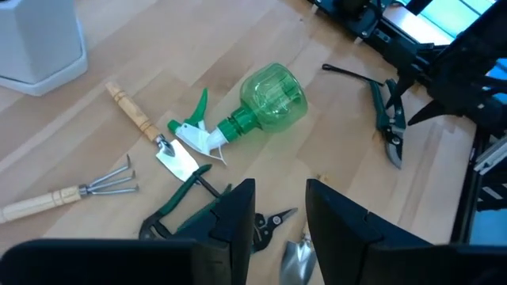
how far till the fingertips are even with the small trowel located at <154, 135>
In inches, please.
Around 9 in to go.
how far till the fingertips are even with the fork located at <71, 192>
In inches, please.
Around 6 in to go.
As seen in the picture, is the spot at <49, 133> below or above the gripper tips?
In the picture, the spot at <49, 133> is above the gripper tips.
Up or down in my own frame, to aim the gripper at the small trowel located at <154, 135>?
The gripper should go down.
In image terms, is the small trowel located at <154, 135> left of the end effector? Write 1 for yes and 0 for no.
1
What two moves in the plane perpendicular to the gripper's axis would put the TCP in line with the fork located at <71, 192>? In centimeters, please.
It's 22 cm to the left and 9 cm down in the gripper's frame.
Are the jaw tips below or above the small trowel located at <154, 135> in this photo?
The jaw tips appear below the small trowel located at <154, 135> in the photo.
